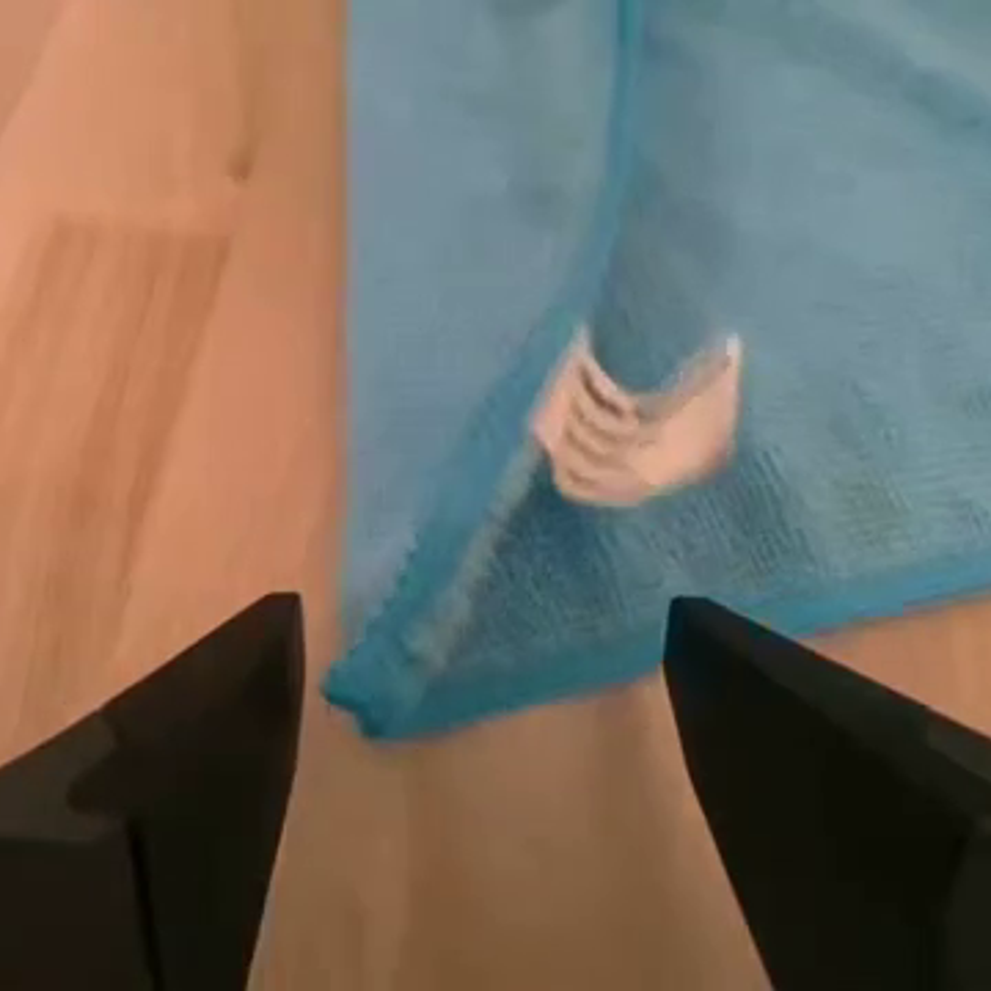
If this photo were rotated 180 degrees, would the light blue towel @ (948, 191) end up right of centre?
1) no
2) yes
1
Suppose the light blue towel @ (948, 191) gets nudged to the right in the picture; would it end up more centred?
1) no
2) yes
1
